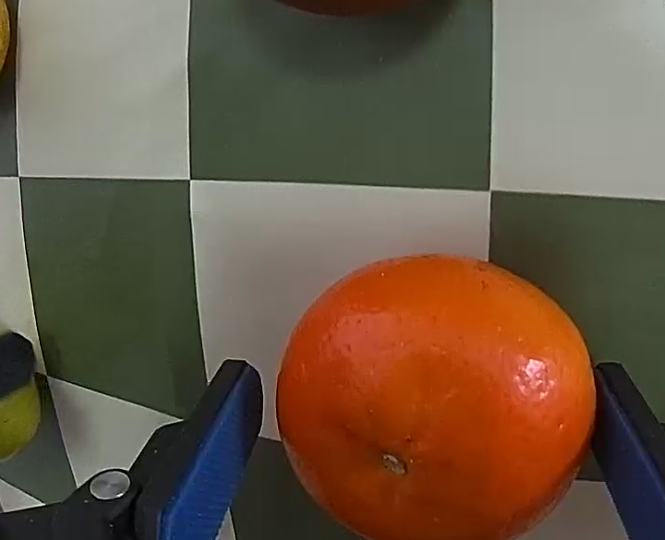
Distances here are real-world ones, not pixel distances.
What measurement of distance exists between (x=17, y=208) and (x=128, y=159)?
60mm

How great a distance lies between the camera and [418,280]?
0.314 feet

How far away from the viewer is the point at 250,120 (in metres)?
0.137

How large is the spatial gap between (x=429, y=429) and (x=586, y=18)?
0.291 feet

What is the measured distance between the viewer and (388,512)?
0.089 metres

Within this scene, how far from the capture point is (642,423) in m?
0.085

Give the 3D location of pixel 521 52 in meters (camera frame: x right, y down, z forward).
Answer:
(0.039, -0.046, 0.110)

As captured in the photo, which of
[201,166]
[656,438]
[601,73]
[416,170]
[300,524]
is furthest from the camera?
[300,524]

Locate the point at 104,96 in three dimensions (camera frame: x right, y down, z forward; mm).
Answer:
(-68, -49, 153)

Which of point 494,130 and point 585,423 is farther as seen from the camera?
point 494,130

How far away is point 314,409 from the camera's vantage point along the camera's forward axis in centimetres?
9.3

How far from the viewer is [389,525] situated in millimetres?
90

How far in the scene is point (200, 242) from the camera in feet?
0.497

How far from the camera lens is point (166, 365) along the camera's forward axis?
168mm

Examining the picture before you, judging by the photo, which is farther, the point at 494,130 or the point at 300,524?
the point at 300,524

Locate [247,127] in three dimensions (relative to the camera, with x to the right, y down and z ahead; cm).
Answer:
(-2.2, -3.5, 13.8)

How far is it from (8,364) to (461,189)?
0.145m

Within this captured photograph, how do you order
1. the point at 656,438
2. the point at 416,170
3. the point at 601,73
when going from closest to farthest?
the point at 656,438 < the point at 601,73 < the point at 416,170

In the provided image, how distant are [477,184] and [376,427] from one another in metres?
0.061

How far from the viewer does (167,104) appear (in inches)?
5.71

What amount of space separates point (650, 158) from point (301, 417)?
88 mm

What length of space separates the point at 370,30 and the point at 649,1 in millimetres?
63

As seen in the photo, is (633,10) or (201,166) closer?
(633,10)
